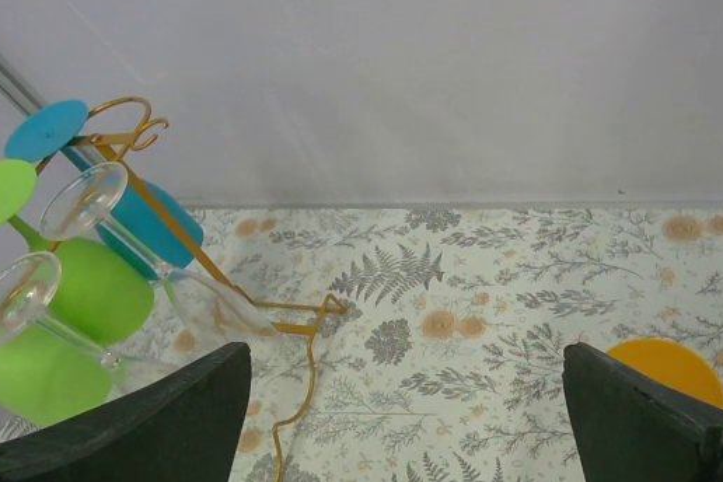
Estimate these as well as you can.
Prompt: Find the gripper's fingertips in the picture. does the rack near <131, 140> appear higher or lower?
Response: higher

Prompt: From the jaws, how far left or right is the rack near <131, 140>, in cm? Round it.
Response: left 21 centimeters

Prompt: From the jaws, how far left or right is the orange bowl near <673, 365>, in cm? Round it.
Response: right 18 centimeters

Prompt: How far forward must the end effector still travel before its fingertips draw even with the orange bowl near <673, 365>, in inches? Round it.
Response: about 4 inches

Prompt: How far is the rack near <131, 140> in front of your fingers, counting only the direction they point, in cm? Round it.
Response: about 27 centimeters

